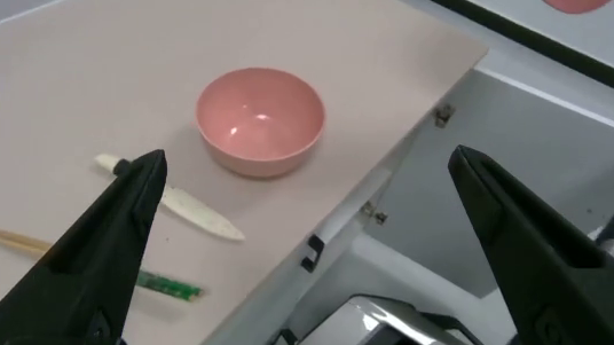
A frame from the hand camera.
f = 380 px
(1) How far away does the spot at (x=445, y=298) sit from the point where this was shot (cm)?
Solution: 116.8 centimeters
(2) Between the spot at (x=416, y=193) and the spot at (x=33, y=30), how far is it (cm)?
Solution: 84.7 centimeters
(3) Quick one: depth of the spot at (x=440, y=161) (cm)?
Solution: 84.7 centimeters
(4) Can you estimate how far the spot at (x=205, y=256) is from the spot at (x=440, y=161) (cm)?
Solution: 62.0 centimeters
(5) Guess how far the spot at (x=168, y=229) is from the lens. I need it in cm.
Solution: 39.8 centimeters
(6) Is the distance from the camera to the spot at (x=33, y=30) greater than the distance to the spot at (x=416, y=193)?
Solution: no
